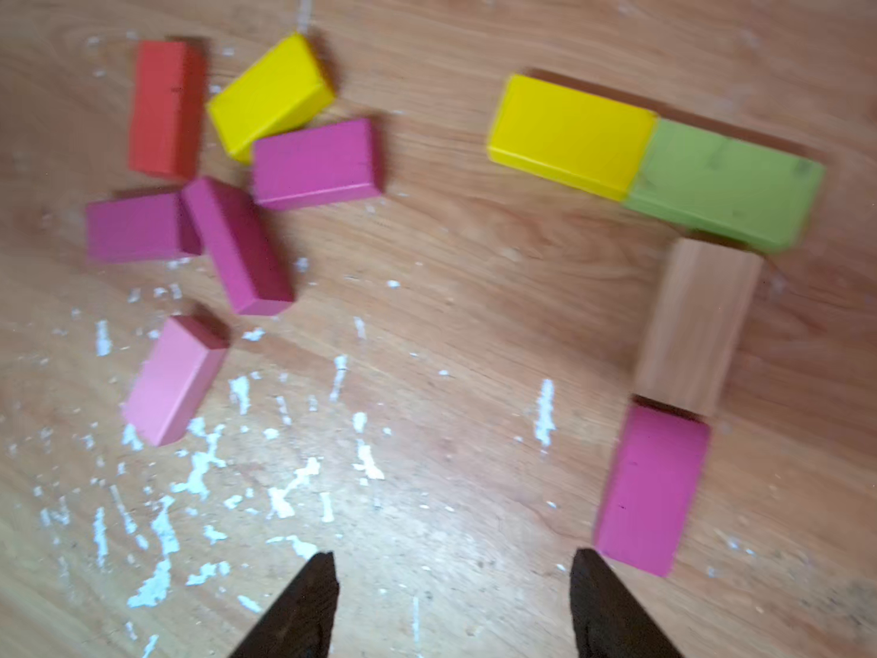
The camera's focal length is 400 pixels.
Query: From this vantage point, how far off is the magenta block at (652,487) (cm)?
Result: 16.1
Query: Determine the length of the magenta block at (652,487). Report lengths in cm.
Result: 6.1
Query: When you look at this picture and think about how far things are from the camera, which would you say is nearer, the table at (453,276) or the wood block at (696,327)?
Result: wood block
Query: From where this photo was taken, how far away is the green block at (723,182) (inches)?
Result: 5.9
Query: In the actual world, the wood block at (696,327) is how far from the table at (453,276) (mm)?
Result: 104
